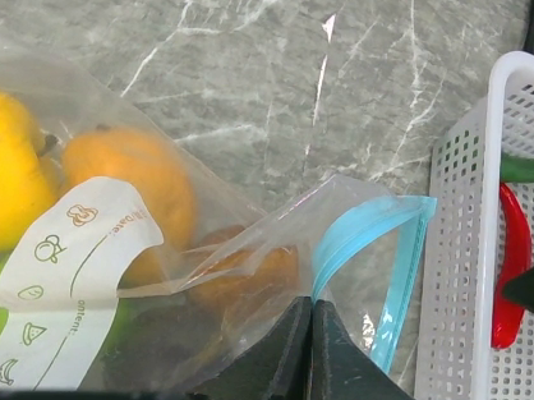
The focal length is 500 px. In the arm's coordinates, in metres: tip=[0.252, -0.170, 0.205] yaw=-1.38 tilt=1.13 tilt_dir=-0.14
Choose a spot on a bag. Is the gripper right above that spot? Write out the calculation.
Bag: pixel (96, 263)
Spot straight below the gripper: (154, 314)
Gap right in the image ≈ -0.044 m
Gap up in the image ≈ 0.021 m
Image right, in the arm's axes = (cos(yaw), sin(yaw)) = (cos(-1.38), sin(-1.38)) = (0.190, -0.982)
Image up, in the arm's axes = (-sin(yaw), cos(yaw)) = (0.982, 0.190)
Move = gap right · image right + gap up · image up = -0.044 · (0.190, -0.982) + 0.021 · (0.982, 0.190) = (0.012, 0.047) m
New position = tip + move = (0.252, -0.170) + (0.012, 0.047) = (0.264, -0.123) m
Length of the move = √(0.012² + 0.047²) = 0.049 m
Lined up (within 0.02 m)? 0.049 ≥ 0.02, so no
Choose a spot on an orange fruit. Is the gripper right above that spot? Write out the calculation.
Orange fruit: pixel (136, 157)
Spot straight below the gripper: (154, 314)
Gap right in the image ≈ -0.025 m
Gap up in the image ≈ 0.082 m
Image right, in the arm's axes = (cos(yaw), sin(yaw)) = (cos(-1.38), sin(-1.38)) = (0.190, -0.982)
Image up, in the arm's axes = (-sin(yaw), cos(yaw)) = (0.982, 0.190)
Move = gap right · image right + gap up · image up = -0.025 · (0.190, -0.982) + 0.082 · (0.982, 0.190) = (0.076, 0.040) m
New position = tip + move = (0.252, -0.170) + (0.076, 0.040) = (0.328, -0.130) m
Length of the move = √(0.076² + 0.040²) = 0.086 m
Lined up (within 0.02 m)? 0.086 ≥ 0.02, so no
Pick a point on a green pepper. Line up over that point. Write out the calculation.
Green pepper: pixel (519, 170)
Spot straight below the gripper: (154, 314)
Gap right in the image ≈ 0.312 m
Gap up in the image ≈ 0.139 m
Image right, in the arm's axes = (cos(yaw), sin(yaw)) = (cos(-1.38), sin(-1.38)) = (0.190, -0.982)
Image up, in the arm's axes = (-sin(yaw), cos(yaw)) = (0.982, 0.190)
Move = gap right · image right + gap up · image up = 0.312 · (0.190, -0.982) + 0.139 · (0.982, 0.190) = (0.196, -0.280) m
New position = tip + move = (0.252, -0.170) + (0.196, -0.280) = (0.448, -0.450) m
Length of the move = √(0.196² + (-0.280)²) = 0.342 m
Lined up already (within 0.02 m)? 0.342 ≥ 0.02, so no
